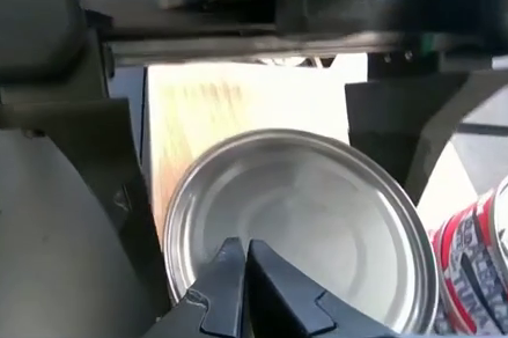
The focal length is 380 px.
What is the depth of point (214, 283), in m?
0.078
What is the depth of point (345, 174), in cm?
12.5
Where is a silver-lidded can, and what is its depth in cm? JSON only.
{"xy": [282, 188], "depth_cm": 12.1}
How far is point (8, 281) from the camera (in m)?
0.264
